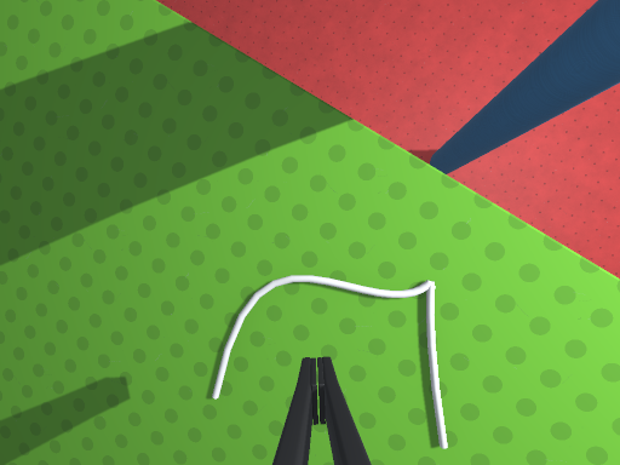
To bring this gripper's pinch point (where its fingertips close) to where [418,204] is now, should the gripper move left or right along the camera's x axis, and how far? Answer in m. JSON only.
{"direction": "right", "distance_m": 0.088}

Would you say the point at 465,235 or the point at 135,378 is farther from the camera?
the point at 135,378

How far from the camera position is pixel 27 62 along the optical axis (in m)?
0.320

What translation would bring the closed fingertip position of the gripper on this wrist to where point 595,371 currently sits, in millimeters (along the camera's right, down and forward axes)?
(221, 35, 80)

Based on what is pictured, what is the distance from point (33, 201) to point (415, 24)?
1.230 m

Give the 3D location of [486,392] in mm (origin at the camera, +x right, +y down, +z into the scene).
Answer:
(148, 134, 254)

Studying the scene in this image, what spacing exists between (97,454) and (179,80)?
40.2cm

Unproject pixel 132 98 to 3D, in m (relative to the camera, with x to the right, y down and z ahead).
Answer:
(-0.176, -0.132, 0.300)

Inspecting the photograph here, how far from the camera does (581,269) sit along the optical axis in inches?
9.34

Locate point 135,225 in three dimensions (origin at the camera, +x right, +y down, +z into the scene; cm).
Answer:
(-17.7, -0.7, 30.7)

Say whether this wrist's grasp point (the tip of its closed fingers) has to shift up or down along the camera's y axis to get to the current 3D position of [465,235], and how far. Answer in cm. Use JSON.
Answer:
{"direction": "up", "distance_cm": 7.2}

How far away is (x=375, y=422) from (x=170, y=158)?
1.026 ft

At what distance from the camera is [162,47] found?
0.957ft

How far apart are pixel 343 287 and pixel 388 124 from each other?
988 mm

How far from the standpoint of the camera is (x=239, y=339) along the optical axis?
0.292m

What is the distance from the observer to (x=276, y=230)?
28.0 cm

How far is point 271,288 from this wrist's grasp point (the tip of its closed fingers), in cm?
12.8

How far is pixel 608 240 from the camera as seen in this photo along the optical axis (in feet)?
3.288

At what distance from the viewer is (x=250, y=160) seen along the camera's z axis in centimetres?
28.1

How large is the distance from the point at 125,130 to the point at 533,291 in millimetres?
398

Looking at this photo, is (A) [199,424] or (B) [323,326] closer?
(B) [323,326]

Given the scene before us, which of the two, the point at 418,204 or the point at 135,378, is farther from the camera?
the point at 135,378

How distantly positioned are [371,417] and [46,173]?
16.10 inches

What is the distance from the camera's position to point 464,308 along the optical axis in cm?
25.4

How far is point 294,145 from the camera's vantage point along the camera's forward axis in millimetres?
273
